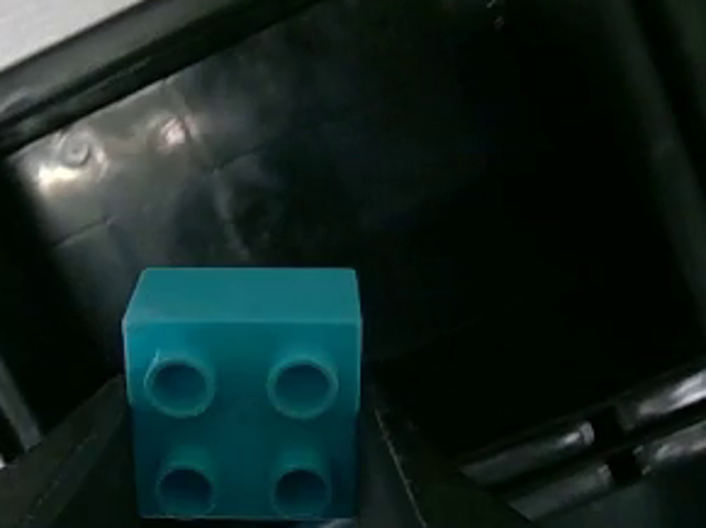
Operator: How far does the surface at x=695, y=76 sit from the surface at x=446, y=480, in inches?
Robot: 4.4
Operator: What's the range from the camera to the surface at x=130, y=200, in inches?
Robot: 10.3
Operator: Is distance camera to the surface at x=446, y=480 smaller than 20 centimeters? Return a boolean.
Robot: True
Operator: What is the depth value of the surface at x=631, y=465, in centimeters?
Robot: 20.0
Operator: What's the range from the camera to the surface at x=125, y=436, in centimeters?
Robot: 12.5
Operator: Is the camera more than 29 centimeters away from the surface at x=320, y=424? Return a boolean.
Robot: False
